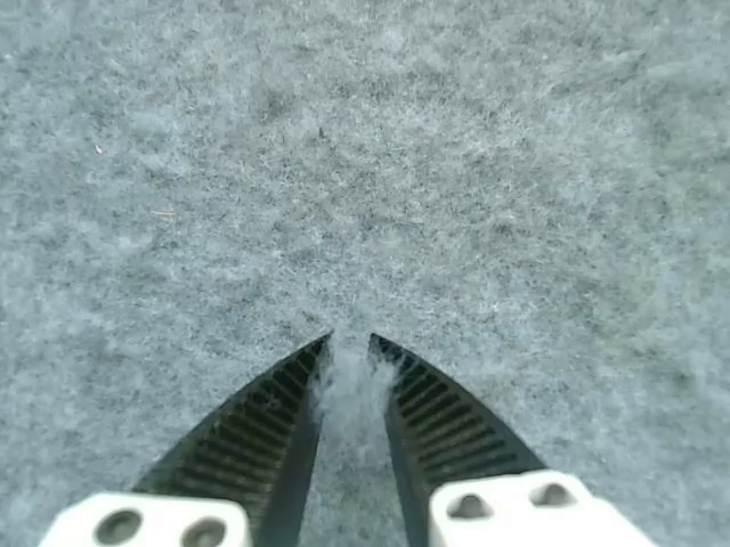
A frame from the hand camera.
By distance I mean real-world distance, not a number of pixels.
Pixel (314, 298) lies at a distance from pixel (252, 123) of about 0.053 m.
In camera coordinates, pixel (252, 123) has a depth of 0.148 m.
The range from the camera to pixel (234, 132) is 0.148 m.
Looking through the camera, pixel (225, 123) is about 0.148 m away.
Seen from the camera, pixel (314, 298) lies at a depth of 0.142 m.
